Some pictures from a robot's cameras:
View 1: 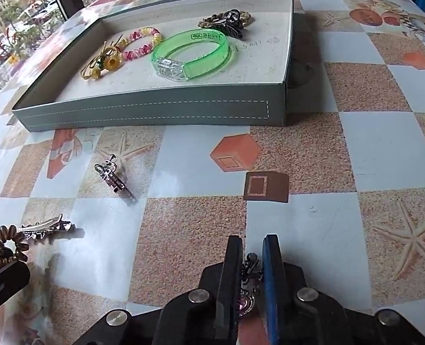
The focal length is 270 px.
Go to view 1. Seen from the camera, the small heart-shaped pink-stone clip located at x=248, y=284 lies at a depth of 11.8 cm.
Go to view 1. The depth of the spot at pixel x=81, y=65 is 31.6 cm.
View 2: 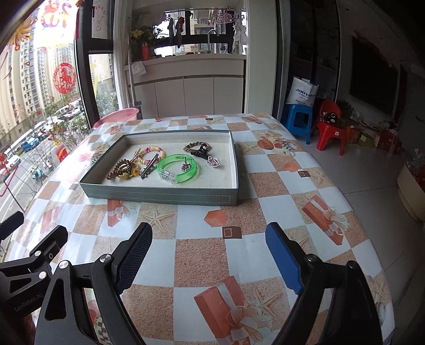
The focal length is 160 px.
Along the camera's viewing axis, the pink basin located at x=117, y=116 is 117.9 cm out.
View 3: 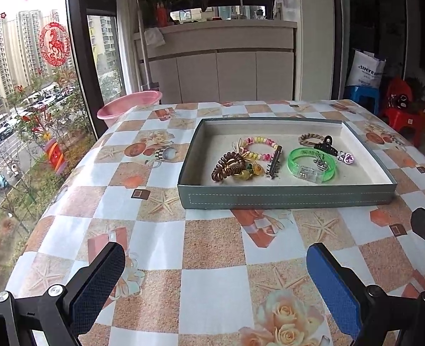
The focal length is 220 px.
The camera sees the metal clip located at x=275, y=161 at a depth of 31.3 cm.
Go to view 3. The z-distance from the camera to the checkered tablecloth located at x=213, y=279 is 18.7 cm.
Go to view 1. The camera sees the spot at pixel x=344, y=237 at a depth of 12.3 cm.
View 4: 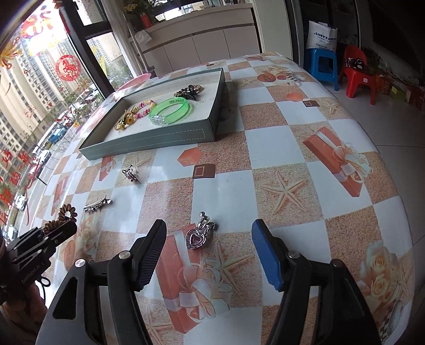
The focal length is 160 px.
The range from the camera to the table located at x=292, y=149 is 16.8 cm.
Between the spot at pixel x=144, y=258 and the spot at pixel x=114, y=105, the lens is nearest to the spot at pixel x=144, y=258.
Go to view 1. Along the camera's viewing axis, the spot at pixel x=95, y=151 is 20.6 cm out.
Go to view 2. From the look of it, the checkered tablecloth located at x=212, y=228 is 21.7 cm from the camera.
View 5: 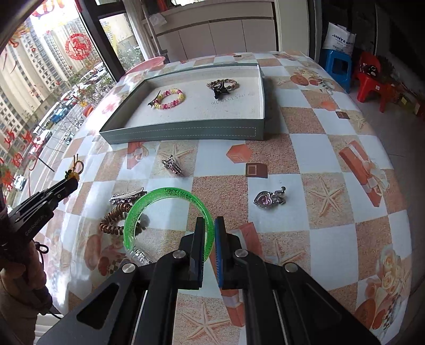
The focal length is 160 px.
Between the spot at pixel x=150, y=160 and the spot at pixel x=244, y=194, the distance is 14.4 cm.
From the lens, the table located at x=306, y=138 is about 19.0 cm away.
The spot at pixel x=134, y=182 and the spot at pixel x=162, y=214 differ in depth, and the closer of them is the spot at pixel x=162, y=214.
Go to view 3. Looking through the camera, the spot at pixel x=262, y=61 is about 142.7 cm away.
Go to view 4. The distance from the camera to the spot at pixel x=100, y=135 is 31.6 cm.
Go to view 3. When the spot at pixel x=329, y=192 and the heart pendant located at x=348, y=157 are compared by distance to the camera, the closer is the spot at pixel x=329, y=192.
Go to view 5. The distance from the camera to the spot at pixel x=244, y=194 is 17.1 cm.
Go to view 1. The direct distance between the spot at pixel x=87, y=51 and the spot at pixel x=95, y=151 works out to 22.0 cm.
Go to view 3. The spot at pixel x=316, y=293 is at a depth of 16.0 cm.
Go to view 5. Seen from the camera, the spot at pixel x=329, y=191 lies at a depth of 14.7 cm.
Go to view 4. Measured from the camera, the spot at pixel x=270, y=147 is 17.9 cm away.
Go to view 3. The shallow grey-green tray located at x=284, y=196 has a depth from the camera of 24.0 cm.
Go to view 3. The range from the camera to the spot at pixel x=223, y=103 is 60.3 cm.
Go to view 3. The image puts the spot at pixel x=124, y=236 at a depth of 23.2 cm.
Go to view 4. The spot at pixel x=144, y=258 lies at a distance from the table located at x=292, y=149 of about 17.9 cm.
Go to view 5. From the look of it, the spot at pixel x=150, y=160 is 22.9 cm from the camera.
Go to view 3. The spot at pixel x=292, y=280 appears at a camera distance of 17.6 cm.
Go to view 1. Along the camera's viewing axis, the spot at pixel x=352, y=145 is 15.3 cm out.
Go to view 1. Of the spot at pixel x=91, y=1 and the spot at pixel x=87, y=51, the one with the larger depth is the spot at pixel x=91, y=1.
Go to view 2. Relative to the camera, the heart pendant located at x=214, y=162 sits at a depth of 31.3 cm.
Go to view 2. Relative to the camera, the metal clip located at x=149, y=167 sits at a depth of 30.9 cm.
